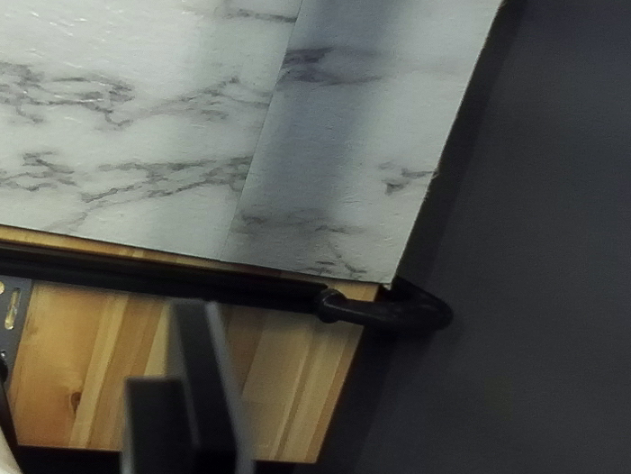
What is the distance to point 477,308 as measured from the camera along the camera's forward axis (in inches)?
29.68

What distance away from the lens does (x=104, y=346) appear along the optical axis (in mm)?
666

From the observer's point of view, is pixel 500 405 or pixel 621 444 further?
pixel 500 405

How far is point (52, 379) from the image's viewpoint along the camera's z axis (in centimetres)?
65.4

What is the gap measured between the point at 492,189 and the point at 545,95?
0.074 metres

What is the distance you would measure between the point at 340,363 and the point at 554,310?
0.544 ft

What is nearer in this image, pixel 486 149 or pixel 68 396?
pixel 68 396

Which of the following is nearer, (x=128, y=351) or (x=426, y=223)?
(x=128, y=351)

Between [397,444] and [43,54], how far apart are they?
0.423 meters

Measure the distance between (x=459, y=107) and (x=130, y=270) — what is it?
27.8cm

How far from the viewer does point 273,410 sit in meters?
0.763

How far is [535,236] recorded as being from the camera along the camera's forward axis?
0.724 m

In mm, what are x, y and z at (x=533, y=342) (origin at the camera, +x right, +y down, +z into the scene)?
(145, 75, 711)

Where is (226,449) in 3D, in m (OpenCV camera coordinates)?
(-0.010, 0.025, 0.109)

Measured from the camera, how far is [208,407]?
115mm

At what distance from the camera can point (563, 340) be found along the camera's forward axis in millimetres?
694

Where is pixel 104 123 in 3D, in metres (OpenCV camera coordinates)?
(-0.137, -0.075, 0.617)

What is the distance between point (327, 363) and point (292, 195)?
14.6 centimetres

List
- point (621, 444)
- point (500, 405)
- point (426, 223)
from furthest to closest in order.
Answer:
point (426, 223) > point (500, 405) > point (621, 444)

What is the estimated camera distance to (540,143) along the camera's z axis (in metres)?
0.734

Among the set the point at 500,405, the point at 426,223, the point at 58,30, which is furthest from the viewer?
the point at 426,223

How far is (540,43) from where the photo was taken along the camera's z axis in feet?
2.442

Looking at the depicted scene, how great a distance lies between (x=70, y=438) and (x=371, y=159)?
0.302 metres
